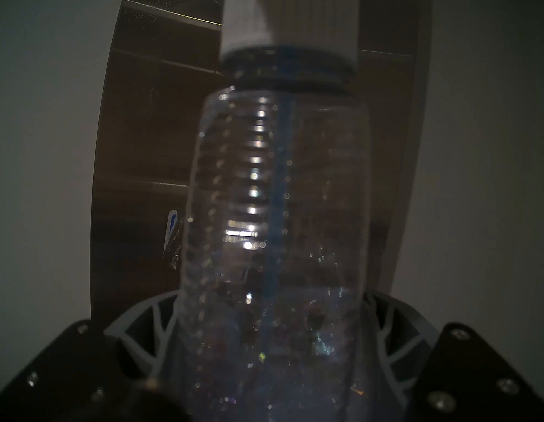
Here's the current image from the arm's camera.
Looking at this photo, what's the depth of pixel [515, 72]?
Depth: 12.7 inches.
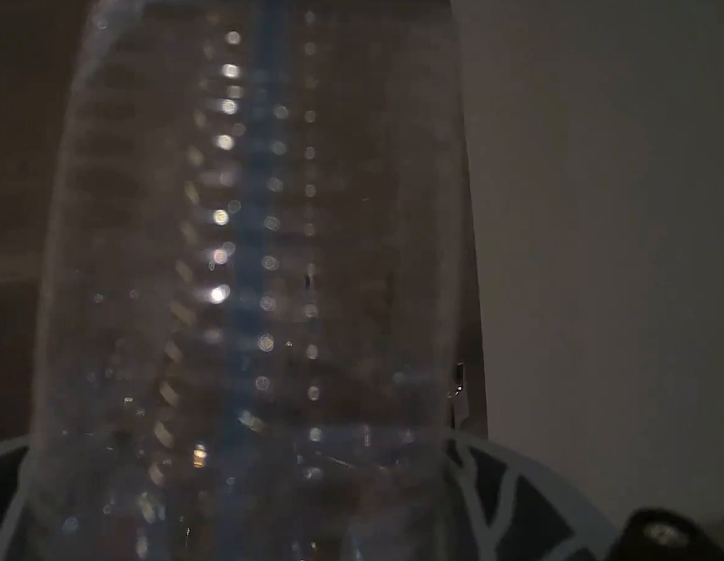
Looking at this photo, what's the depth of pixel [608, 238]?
Depth: 24.8 inches.
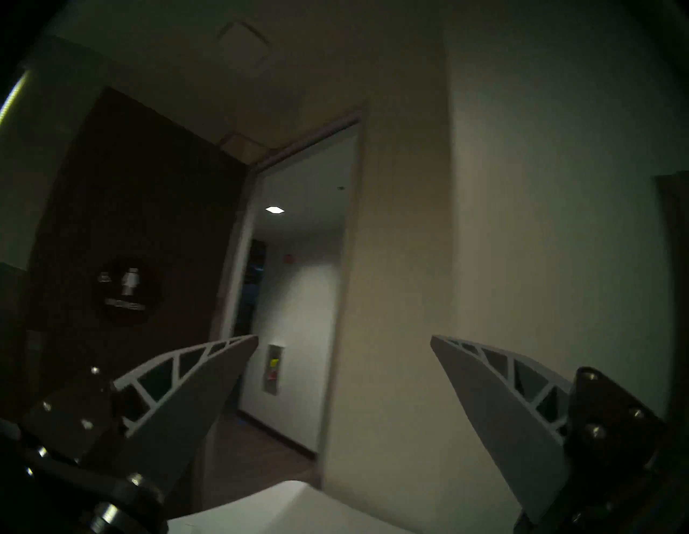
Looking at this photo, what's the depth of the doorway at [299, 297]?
Depth: 130.6 inches.
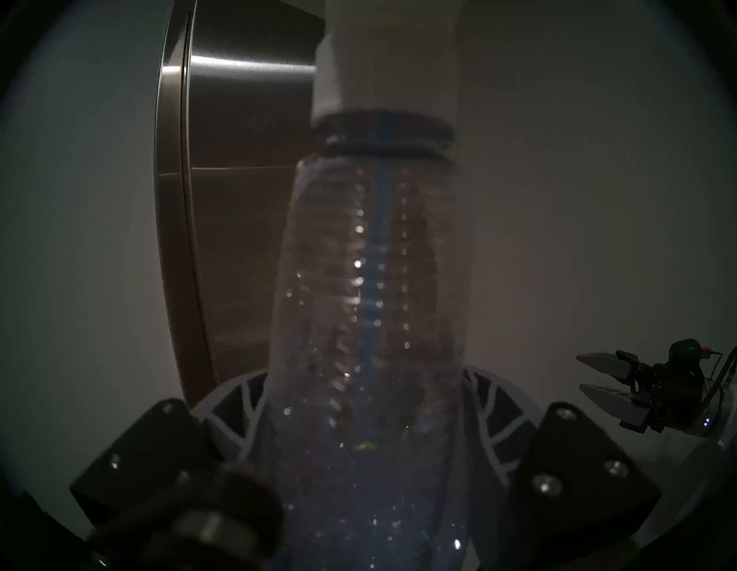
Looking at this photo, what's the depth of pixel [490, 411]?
Depth: 3.3 inches.
